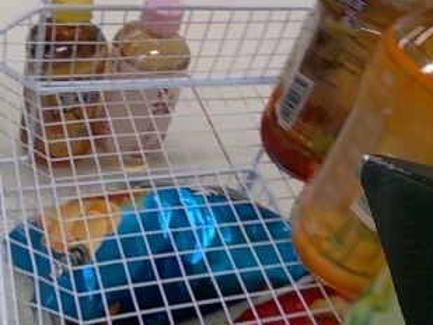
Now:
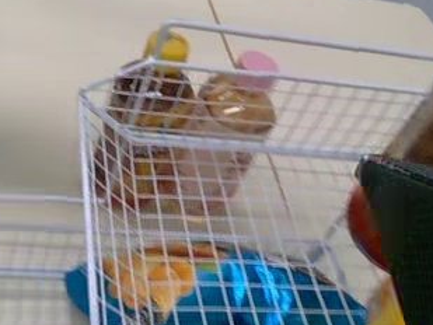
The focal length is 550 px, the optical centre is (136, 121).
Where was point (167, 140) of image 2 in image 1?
[75, 86]
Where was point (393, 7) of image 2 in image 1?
out of view
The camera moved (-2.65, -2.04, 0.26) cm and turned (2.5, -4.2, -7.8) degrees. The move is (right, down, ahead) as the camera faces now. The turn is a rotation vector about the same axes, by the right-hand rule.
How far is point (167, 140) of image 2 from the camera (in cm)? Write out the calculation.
In image 1: (75, 86)
Lens distortion: small
With the camera's turn undone = (75, 86) rotated by (-2.5, 4.2, 7.8) degrees = (119, 105)
Shift in x = 119 - 167 = -48 px
Pixels from centre = 119 - 136 = -17 px
Depth = (focal length · move right - pixels from centre · move ahead) / shift = (550 · (-2.65) - (-17) · 0.26) / (-48) = (-1457.5 - (-4.42)) / (-48) = -1453.08 / (-48) = 30.3 cm
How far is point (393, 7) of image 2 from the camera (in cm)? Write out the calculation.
In image 1: out of view, so can't triangulate
Depth ≈ 84.2 cm
